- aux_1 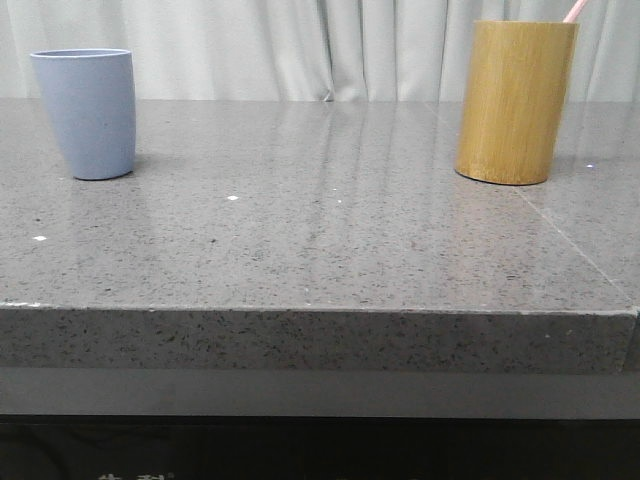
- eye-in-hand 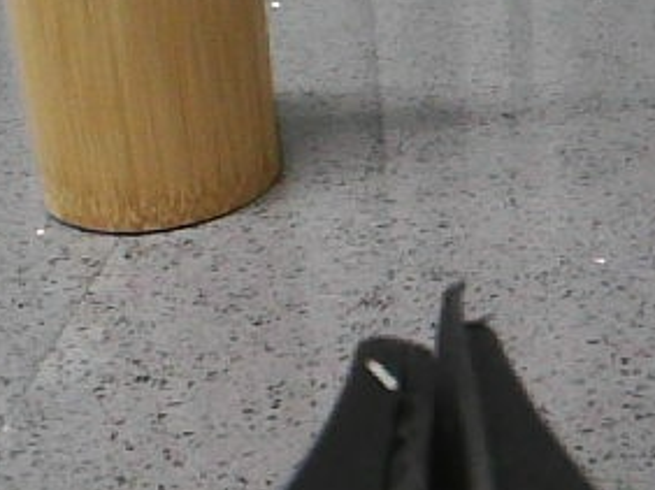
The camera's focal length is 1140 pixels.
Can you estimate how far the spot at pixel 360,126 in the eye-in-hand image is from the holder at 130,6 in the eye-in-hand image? 12.2 centimeters
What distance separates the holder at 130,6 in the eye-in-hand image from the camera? 33.5 centimeters
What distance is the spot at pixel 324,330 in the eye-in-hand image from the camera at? 31.2 centimeters
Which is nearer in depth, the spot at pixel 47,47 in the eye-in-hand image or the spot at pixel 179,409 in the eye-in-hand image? the spot at pixel 179,409 in the eye-in-hand image
